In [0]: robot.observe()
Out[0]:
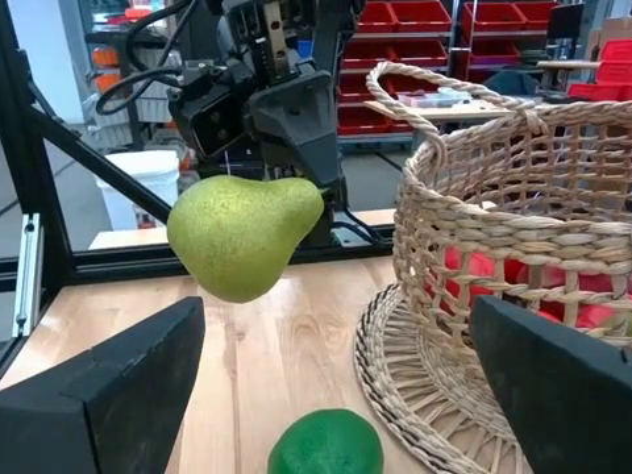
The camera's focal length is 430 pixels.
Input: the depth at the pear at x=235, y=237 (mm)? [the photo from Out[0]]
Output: 228 mm
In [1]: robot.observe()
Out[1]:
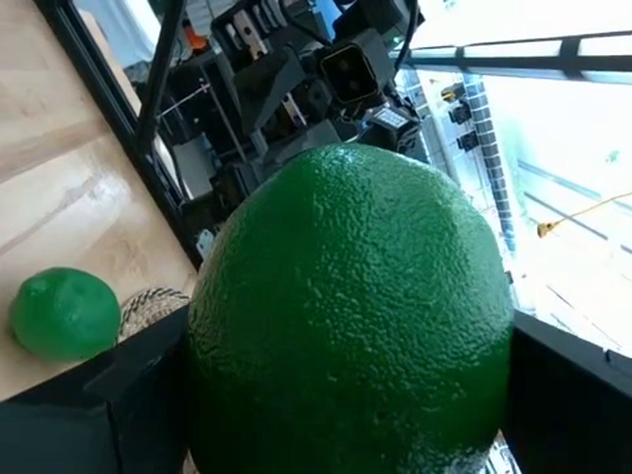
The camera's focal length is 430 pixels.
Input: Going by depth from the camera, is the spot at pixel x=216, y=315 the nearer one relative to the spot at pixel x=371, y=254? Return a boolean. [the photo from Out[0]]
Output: true
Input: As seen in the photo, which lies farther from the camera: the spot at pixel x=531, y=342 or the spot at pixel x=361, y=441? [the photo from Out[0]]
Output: the spot at pixel x=361, y=441
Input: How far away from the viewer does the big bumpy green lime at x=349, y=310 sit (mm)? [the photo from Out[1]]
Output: 69 mm
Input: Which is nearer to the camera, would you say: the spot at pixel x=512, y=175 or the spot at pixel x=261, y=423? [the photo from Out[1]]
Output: the spot at pixel x=261, y=423
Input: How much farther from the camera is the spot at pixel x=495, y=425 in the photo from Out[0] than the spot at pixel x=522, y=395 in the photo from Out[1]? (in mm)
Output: 262 mm
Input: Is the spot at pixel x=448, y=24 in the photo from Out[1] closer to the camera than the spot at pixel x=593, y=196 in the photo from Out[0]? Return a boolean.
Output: false
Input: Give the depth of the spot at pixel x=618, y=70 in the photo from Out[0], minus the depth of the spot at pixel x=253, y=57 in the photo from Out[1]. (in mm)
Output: 2145 mm
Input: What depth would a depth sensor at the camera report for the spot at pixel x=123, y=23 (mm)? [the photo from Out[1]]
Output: 1930 mm
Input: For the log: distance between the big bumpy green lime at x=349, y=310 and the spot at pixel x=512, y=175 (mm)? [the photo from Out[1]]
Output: 4785 mm
